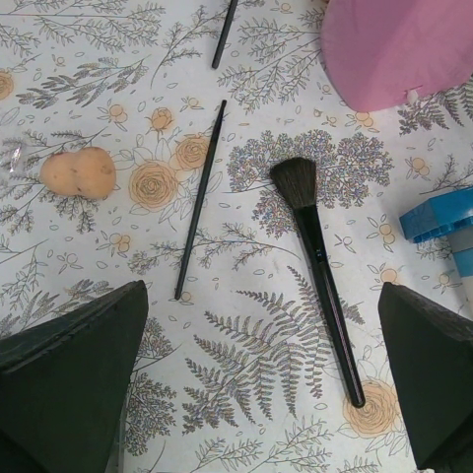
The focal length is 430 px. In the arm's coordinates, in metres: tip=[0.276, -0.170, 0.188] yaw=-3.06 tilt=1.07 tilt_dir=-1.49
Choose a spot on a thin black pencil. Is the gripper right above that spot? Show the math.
Thin black pencil: at (216, 128)
Where the gripper would land: (260, 311)
Error right in the picture ≈ -0.036 m
Error up in the picture ≈ 0.145 m
Picture right, in the arm's axes = (cos(yaw), sin(yaw)) = (cos(-3.06), sin(-3.06)) = (-0.997, -0.082)
Picture up, in the arm's axes = (-sin(yaw), cos(yaw)) = (0.082, -0.997)
Move = error right × picture right + error up × picture up = -0.036 × (-0.997, -0.082) + 0.145 × (0.082, -0.997) = (0.048, -0.142) m
Goal = tip + move = (0.276, -0.170) + (0.048, -0.142) = (0.324, -0.312) m
Length of the move = √(0.048² + (-0.142)²) = 0.150 m
Lined up (within 0.02 m)? 0.150 ≥ 0.02, so no
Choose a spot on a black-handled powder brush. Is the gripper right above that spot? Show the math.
Black-handled powder brush: at (291, 172)
Where the gripper would land: (260, 311)
Error right in the picture ≈ 0.024 m
Error up in the picture ≈ 0.103 m
Picture right, in the arm's axes = (cos(yaw), sin(yaw)) = (cos(-3.06), sin(-3.06)) = (-0.997, -0.082)
Picture up, in the arm's axes = (-sin(yaw), cos(yaw)) = (0.082, -0.997)
Move = error right × picture right + error up × picture up = 0.024 × (-0.997, -0.082) + 0.103 × (0.082, -0.997) = (-0.015, -0.105) m
Goal = tip + move = (0.276, -0.170) + (-0.015, -0.105) = (0.261, -0.275) m
Length of the move = √((-0.015)² + (-0.105)²) = 0.106 m
Lined up (within 0.02 m)? 0.106 ≥ 0.02, so no
